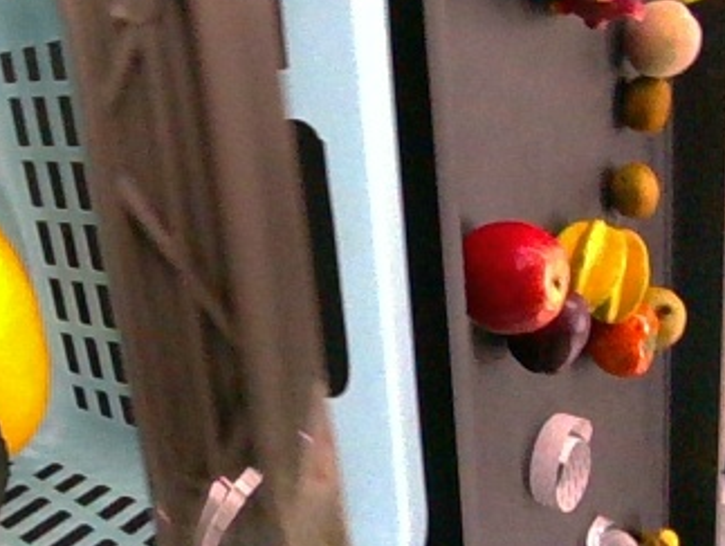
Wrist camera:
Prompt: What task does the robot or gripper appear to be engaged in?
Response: Possibly sorting or picking fruit

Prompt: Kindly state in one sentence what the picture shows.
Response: The picture shows a light blue perforated basket beside a dark grey surface on which various fruit-like items are arranged.

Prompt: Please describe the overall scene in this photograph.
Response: A light blue plastic basket with slotted walls occupies the left side, with a yellow object partly visible inside it. A blurry brown object extends across the basket from top to bottom. To the right, a dark grey surface holds an assortment of colourful fruit-like items and some pale objects near the bottom.

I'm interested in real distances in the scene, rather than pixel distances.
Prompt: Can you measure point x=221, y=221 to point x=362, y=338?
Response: 26.2 centimetres.

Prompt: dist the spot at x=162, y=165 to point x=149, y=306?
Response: 1.2 centimetres.

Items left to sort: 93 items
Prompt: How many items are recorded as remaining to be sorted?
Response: There are 93 items remaining to be sorted.

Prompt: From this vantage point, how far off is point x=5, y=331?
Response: 33.0 centimetres.

